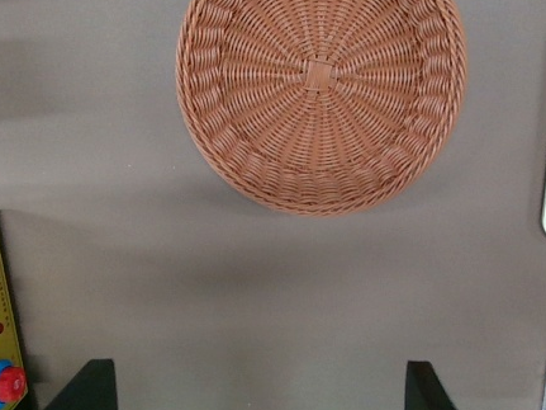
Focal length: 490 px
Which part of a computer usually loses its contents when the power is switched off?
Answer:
The RAM
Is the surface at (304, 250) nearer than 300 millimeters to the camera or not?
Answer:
no
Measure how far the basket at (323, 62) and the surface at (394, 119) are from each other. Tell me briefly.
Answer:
My estimate is 100 millimeters.
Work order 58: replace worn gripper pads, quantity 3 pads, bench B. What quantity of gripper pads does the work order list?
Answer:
3 pads
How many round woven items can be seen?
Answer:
Just one.
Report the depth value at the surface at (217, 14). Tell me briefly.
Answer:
509 millimeters or so.
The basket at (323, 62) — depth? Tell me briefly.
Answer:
About 528 millimeters.
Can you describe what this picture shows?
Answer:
A round, woven, reddish-brown basket sits on a plain grey surface, with two dark gripper fingers at the bottom edge and part of a yellow object with red and blue pieces at the left.
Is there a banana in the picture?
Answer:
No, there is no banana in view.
